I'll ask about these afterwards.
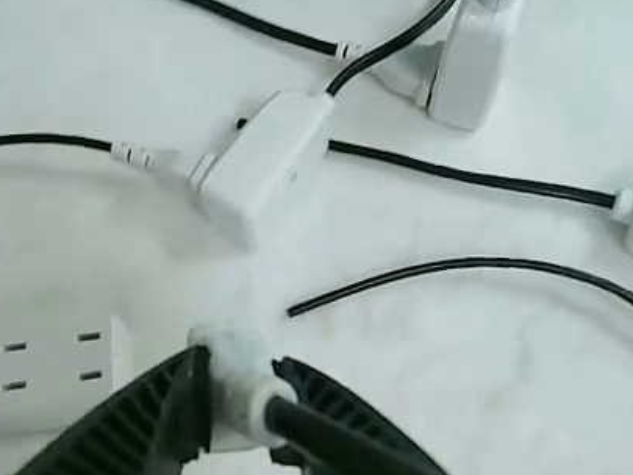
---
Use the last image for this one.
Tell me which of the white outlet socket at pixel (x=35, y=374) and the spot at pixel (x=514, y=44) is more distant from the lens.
the spot at pixel (x=514, y=44)
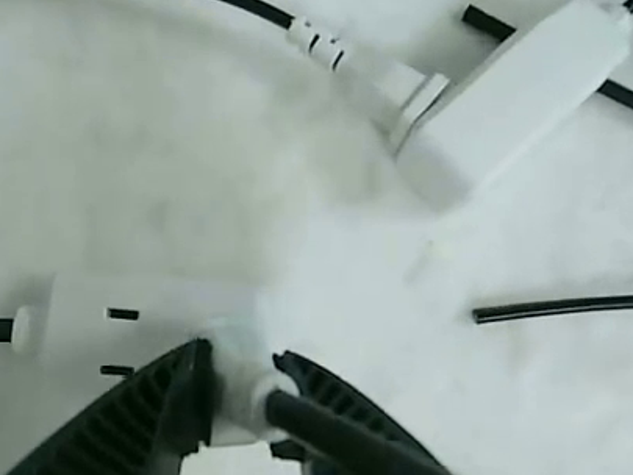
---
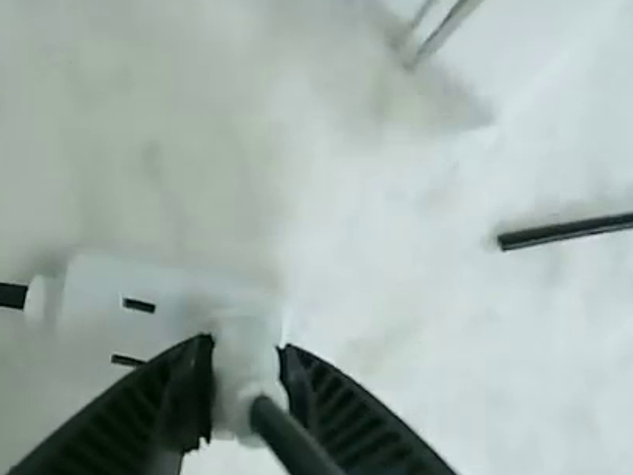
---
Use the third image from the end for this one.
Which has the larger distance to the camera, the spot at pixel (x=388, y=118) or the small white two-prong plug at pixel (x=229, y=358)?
the spot at pixel (x=388, y=118)
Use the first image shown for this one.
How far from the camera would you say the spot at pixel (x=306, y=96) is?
about 0.235 m
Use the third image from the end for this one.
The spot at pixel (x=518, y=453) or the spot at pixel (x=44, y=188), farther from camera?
the spot at pixel (x=44, y=188)
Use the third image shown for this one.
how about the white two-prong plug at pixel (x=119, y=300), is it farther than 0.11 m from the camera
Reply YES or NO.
YES
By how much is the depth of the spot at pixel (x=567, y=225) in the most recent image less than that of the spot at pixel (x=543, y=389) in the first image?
0.067 m
